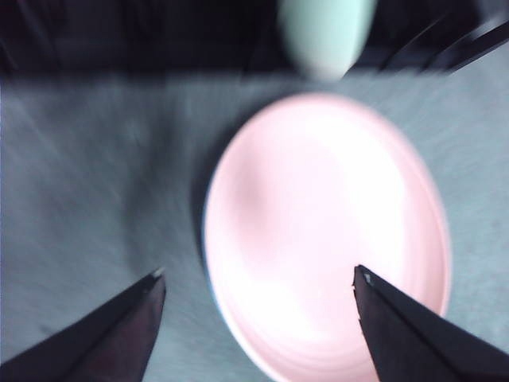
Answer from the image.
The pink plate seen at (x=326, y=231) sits 164 mm from the gripper's fingertips.
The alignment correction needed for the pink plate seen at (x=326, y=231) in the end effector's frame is 50 mm to the right and 56 mm down.
